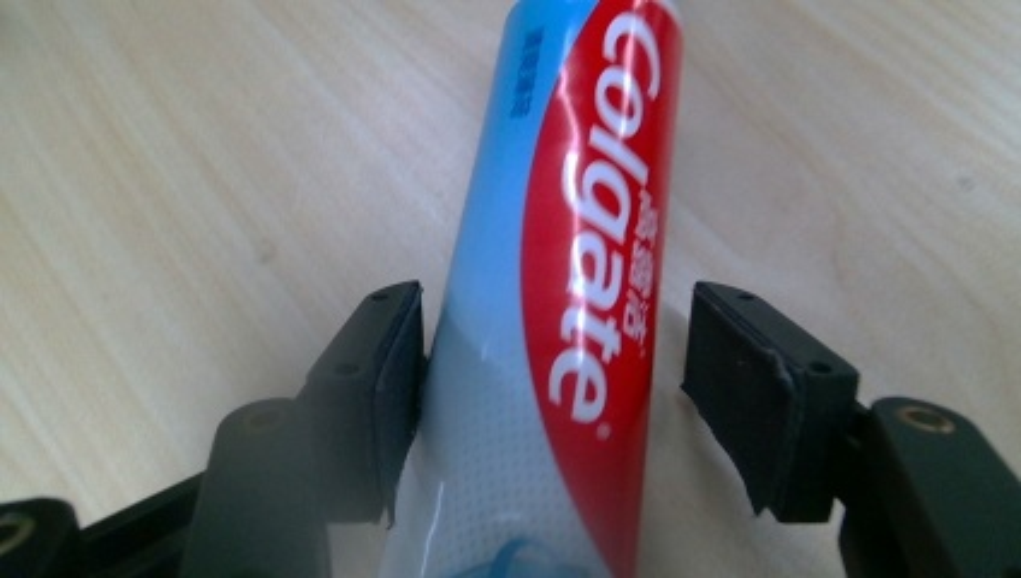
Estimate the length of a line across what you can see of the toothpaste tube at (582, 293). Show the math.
True span: about 3.1 cm
Edge pixels: (449, 281), (655, 300)
Apparent span = sqrt((655 - 449)^2 + (300 - 281)^2) = 207 px
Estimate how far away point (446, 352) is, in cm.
8.0
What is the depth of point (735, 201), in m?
0.120
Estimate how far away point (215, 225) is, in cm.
12.9
